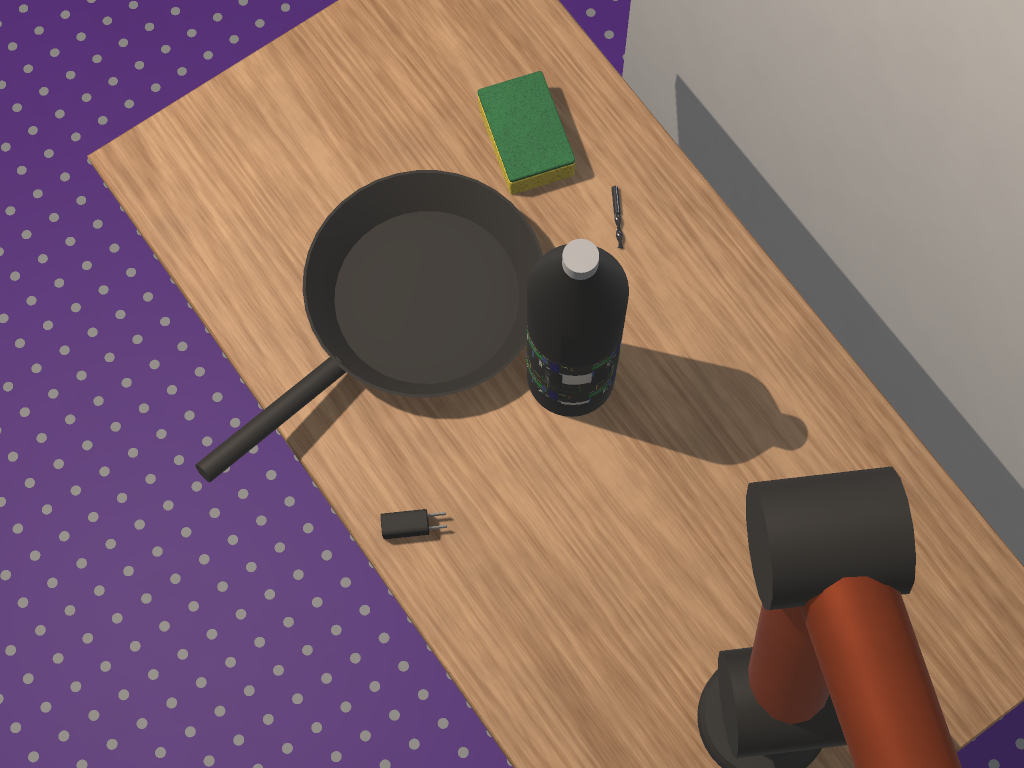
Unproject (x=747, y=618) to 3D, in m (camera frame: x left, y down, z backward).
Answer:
(-0.223, 0.222, -1.591)

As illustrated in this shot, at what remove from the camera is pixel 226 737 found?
2.419m

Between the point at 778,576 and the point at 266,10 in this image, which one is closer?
the point at 778,576

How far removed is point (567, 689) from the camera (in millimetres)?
1571

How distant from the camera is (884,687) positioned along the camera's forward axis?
1.117 m

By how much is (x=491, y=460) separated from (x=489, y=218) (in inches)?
9.82

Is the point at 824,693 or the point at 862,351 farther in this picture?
the point at 862,351

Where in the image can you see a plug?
(407,523)

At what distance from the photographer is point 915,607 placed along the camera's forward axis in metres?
1.592

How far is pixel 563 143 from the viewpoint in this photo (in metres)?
1.703

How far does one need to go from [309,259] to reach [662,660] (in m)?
0.519

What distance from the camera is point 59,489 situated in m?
2.534

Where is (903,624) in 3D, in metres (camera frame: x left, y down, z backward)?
(-0.264, 0.162, -1.132)

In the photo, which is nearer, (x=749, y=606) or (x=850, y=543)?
(x=850, y=543)

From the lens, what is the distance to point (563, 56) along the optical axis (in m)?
1.775

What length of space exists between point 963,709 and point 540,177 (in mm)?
661

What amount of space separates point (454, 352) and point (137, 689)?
1029 millimetres

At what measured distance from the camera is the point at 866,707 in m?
1.120
